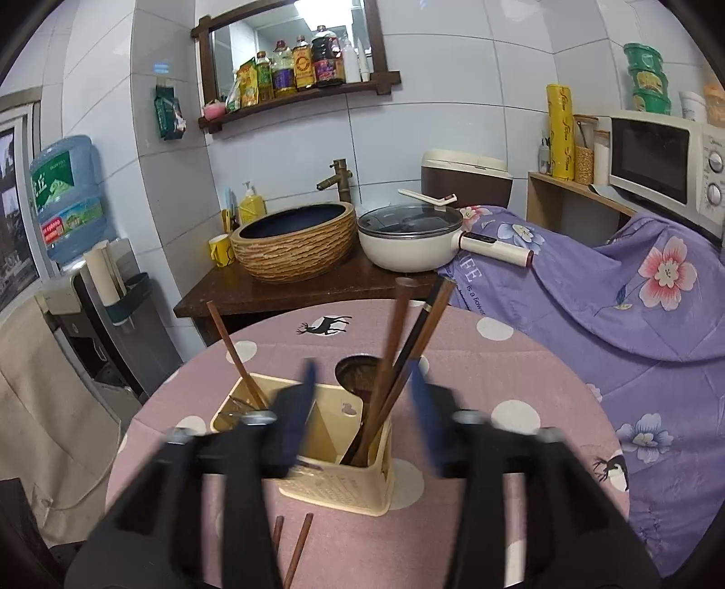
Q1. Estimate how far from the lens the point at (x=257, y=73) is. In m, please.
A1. 0.697 m

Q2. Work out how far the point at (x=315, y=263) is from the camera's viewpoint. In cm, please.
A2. 71.4 cm

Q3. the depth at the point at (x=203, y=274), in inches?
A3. 35.8 in

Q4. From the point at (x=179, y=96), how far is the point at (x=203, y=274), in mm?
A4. 708 mm

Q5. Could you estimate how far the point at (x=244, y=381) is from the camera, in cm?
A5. 23.6 cm

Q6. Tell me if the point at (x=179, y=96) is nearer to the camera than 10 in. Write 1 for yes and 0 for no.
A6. 0

